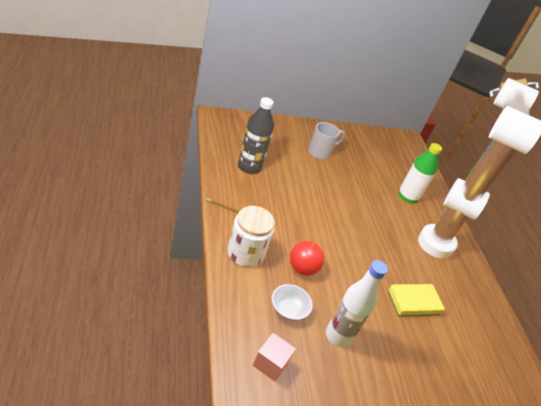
Query: What's the camera's distance to the block near 273,357? Roughly is fine. Say it as you would aloud.
Result: ninety-nine centimetres
Query: What's the camera's distance to the bottle near 257,138? Roughly is fine. Say it as you would aloud.
Result: one hundred thirty-five centimetres
Query: What's the camera's distance to the surface at 274,153? Roughly is fine. Say it as you would aloud.
Result: one hundred fifty-two centimetres
Query: What's the camera's distance to the mug near 324,142? Roughly is fine. Say it as you would aloud.
Result: one hundred fifty-two centimetres
Query: What's the camera's distance to the sponge near 415,300? Roughly is fine. Say it as you would aloud.
Result: one hundred twenty-one centimetres
Query: What's the camera's distance to the surface at 20,298? Roughly is fine. Say it as you would aloud.
Result: one hundred eighty-two centimetres
